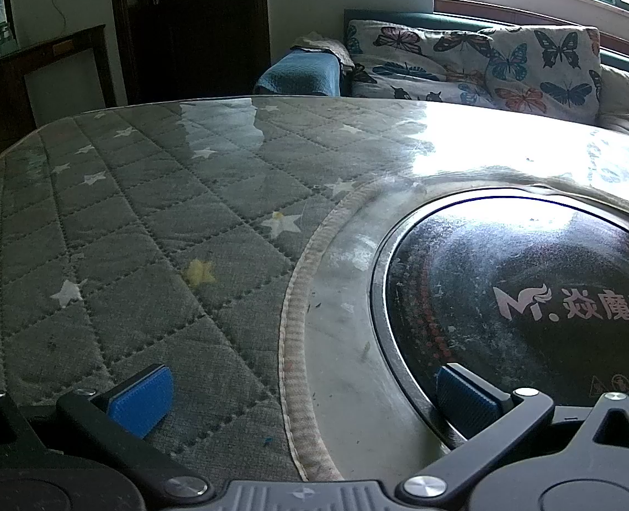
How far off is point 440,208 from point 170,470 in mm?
243

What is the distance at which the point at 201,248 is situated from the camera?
0.762ft

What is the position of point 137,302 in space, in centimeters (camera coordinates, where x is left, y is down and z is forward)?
(9.1, 2.4, 19.6)

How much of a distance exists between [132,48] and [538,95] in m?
2.062

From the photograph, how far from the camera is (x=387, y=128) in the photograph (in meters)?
0.387

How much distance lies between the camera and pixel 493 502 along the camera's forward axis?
54 millimetres

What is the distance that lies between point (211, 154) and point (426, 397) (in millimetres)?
275

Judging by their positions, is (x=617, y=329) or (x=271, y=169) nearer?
(x=617, y=329)

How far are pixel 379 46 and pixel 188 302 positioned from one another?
1.643 m

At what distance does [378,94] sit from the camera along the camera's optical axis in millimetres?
1466

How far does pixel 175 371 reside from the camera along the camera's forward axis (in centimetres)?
16.3

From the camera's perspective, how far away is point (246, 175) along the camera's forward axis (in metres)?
0.308

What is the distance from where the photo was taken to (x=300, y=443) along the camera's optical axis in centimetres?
13.6

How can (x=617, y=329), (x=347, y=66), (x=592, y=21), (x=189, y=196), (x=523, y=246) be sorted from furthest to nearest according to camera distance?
(x=592, y=21) → (x=347, y=66) → (x=189, y=196) → (x=523, y=246) → (x=617, y=329)

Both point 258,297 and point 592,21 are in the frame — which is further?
point 592,21

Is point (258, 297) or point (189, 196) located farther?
point (189, 196)

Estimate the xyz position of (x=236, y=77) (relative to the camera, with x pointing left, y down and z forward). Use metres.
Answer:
(0.431, -0.993, 2.110)

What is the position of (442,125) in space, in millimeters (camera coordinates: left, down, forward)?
(-132, -135, 397)

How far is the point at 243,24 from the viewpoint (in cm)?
193.2

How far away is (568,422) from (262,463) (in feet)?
0.328

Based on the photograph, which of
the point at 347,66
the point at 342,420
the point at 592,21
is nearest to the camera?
the point at 342,420

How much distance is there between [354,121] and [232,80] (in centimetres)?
197.4

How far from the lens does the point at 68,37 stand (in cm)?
161.2
